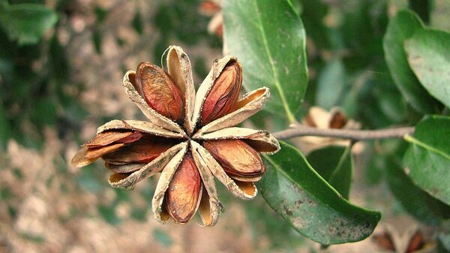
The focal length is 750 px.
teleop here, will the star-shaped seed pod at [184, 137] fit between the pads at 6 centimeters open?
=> yes
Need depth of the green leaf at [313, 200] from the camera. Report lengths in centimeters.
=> 15.7 centimeters
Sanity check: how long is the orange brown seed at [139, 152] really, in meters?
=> 0.014 meters
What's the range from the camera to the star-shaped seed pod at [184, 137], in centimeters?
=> 15.2 centimeters
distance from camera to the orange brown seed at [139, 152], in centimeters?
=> 14.8 centimeters
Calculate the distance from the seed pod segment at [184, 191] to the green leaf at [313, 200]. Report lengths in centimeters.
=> 2.9 centimeters
